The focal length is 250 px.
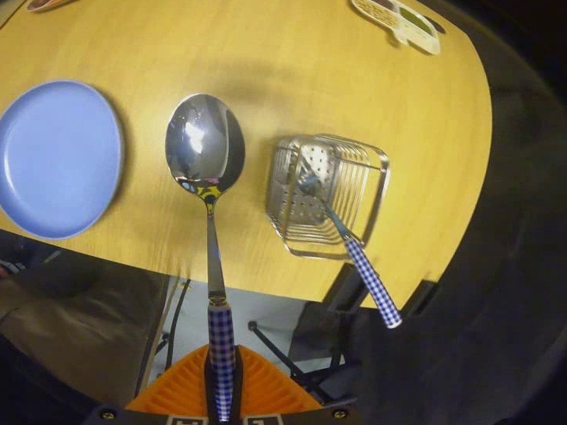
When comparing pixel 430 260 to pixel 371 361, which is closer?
pixel 430 260

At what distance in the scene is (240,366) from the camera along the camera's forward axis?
9.7cm

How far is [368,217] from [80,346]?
40.9 cm

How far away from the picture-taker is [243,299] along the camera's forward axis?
1.14 metres

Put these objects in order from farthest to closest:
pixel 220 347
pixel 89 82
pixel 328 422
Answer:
1. pixel 89 82
2. pixel 220 347
3. pixel 328 422

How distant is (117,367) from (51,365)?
9.1 centimetres

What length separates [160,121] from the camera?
0.830ft

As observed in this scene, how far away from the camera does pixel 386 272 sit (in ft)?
1.19

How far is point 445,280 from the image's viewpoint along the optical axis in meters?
0.39

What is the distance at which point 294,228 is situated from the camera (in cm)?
32.1

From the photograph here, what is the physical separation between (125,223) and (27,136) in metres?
0.22

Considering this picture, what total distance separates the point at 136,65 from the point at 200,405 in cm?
36.0

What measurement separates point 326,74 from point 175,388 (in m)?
0.35

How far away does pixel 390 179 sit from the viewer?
318 millimetres

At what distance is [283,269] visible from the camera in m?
0.34

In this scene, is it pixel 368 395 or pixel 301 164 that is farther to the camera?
pixel 368 395

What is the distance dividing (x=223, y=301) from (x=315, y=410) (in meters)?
0.07

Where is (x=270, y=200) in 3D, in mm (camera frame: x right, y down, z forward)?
(-15, -16, 301)

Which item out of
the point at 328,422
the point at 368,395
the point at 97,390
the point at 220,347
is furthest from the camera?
the point at 368,395

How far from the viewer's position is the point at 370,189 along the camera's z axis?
31.7cm

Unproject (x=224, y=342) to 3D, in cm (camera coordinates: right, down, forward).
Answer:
(-2.4, 6.5, 9.7)

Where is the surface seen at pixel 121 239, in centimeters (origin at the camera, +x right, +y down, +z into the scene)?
(-20.1, 3.4, 27.2)
